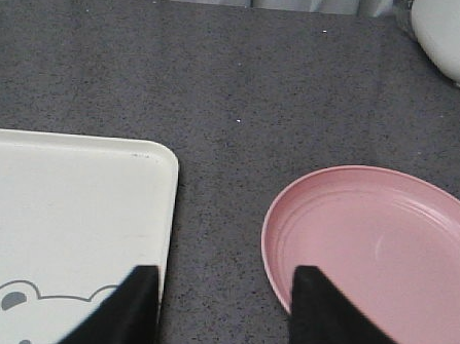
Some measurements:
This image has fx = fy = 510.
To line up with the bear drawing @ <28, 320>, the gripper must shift left.
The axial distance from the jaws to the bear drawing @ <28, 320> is 7.8 inches.
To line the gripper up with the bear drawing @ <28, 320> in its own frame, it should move 5.3 inches to the left and 6.0 inches down.
